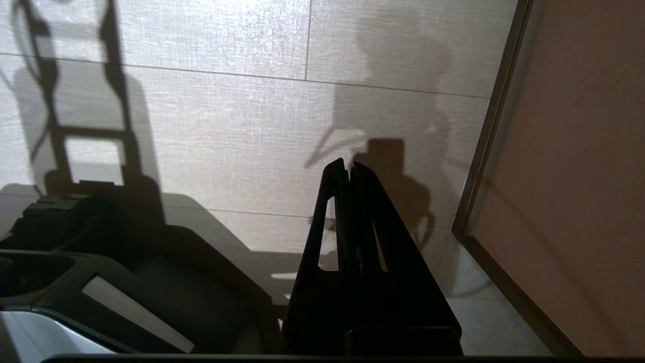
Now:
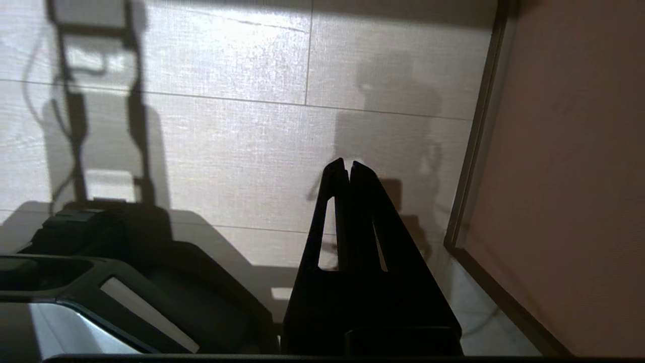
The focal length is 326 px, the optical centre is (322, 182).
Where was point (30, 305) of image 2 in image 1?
[3, 313]
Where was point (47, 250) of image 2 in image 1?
[28, 241]
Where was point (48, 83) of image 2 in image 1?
[17, 54]
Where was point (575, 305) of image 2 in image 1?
[599, 314]
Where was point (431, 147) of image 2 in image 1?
[443, 127]
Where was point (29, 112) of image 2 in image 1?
[2, 87]
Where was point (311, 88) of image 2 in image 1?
[312, 62]
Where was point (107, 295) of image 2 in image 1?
[90, 297]
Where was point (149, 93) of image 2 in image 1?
[131, 66]
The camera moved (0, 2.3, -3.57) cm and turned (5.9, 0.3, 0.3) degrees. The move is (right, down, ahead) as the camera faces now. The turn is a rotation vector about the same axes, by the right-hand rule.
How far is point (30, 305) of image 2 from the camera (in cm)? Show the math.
Match in image 1: (3, 313)
Lens distortion: small
Corrected for the turn = (3, 313) rotated by (-5.9, -0.3, -0.3) degrees = (-15, 356)
Shift in y = 356 - 305 = 51 px
Pixels from centre = 356 - 182 = 174 px
Depth = (focal length · move down - pixels from centre · move ahead) / shift = (326 · 2.3 - 174 · (-3.57)) / 51 = (749.8 - (-621.18)) / 51 = 1370.98 / 51 = 26.9 cm
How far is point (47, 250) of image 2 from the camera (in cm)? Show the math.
Match in image 1: (28, 241)
Lens distortion: small
Corrected for the turn = (28, 241) rotated by (-5.9, -0.3, -0.3) degrees = (18, 278)
Shift in x = 18 - 47 = -29 px
Pixels from centre = 18 - 322 = -304 px
Depth = (focal length · move right - pixels from centre · move ahead) / shift = (326 · 0 - (-304) · (-3.57)) / (-29) = (0 - 1085.28) / (-29) = -1085.28 / (-29) = 37.4 cm
